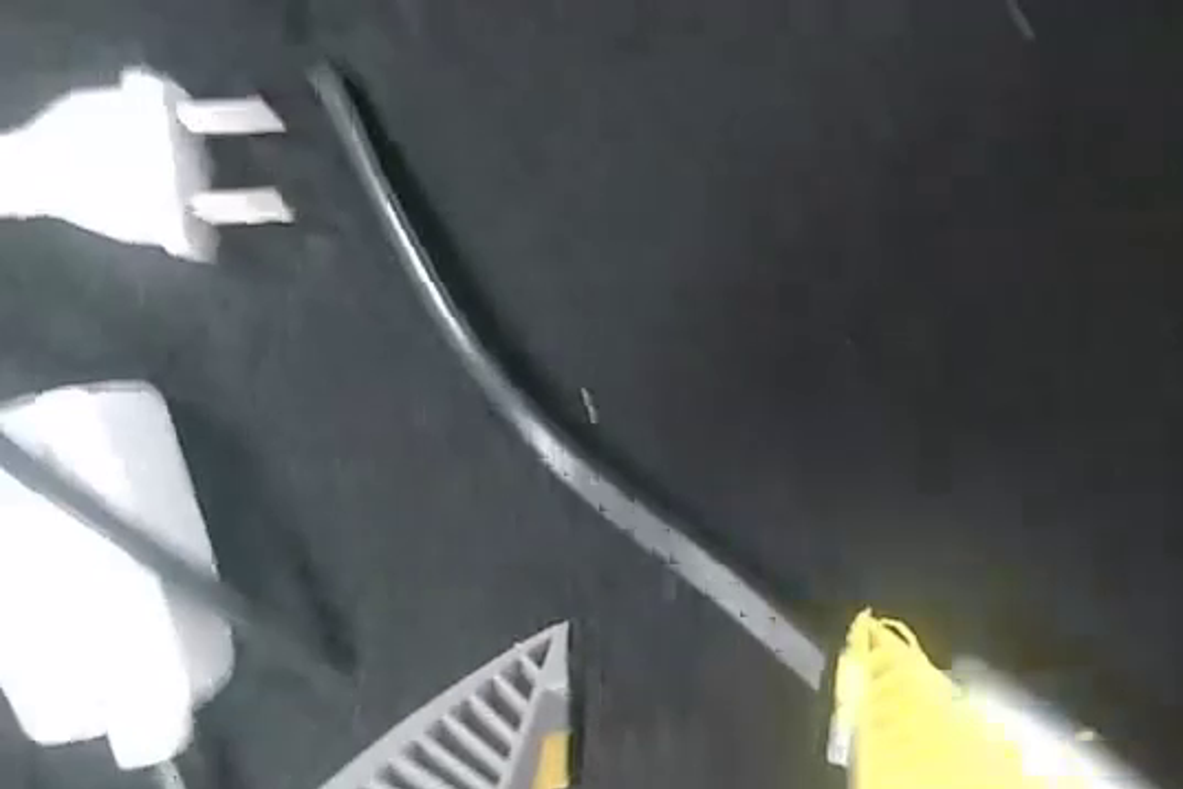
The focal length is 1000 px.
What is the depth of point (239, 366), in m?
0.158
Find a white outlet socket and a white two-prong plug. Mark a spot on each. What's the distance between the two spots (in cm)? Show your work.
White outlet socket: at (89, 582), depth ~ 14.4 cm
White two-prong plug: at (144, 159), depth ~ 14.3 cm
Gap across the image ~ 6.1 cm
Depth gap = 14.4 - 14.3 = 0.1 cm
Straight-line distance = sqrt(gap across the image**2 + depth gap**2) = sqrt(6.1**2 + 0.1**2) = 6.1 cm
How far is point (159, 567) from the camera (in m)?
0.146
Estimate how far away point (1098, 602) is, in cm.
15.9
